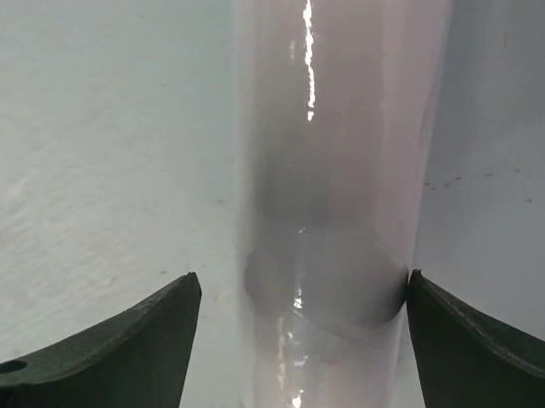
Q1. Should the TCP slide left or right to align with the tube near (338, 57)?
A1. It's right for the tube near (338, 57).

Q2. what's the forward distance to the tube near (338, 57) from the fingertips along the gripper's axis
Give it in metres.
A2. About 0.028 metres along the axis.

